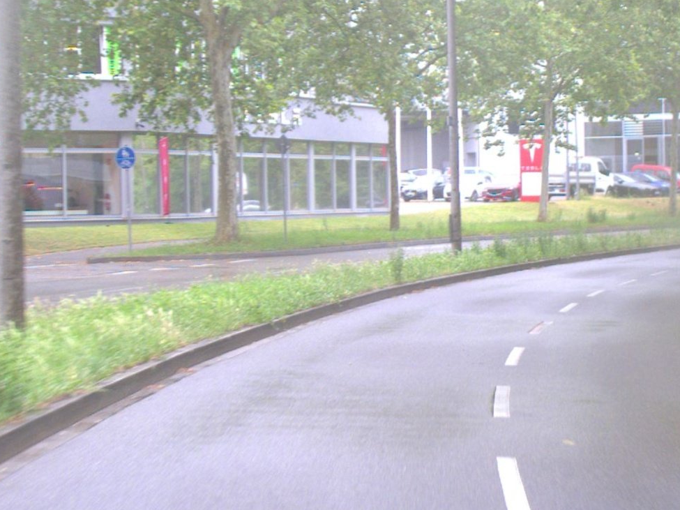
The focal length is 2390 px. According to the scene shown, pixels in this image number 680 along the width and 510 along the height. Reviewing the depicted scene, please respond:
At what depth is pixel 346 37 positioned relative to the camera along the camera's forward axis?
69.0 meters

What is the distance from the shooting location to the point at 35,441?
1458 cm

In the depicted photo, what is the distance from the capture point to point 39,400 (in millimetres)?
15197

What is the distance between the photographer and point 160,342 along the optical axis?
21360 millimetres

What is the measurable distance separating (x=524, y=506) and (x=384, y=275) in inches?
1101

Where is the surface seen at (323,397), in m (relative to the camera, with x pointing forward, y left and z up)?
(19.43, 0.14, -1.15)

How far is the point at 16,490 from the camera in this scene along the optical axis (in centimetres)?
1291

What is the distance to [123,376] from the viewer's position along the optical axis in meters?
18.3

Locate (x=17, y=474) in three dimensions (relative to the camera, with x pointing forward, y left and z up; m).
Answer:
(13.73, 1.86, -1.26)

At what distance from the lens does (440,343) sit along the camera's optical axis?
2729cm

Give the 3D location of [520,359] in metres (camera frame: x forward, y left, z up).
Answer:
(24.93, -1.88, -1.08)

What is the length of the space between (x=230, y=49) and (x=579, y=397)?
46.4 m

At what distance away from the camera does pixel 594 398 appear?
2022cm

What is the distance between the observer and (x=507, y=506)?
499 inches

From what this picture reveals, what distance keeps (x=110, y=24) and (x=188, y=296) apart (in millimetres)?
39485

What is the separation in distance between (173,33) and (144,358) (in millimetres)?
48511
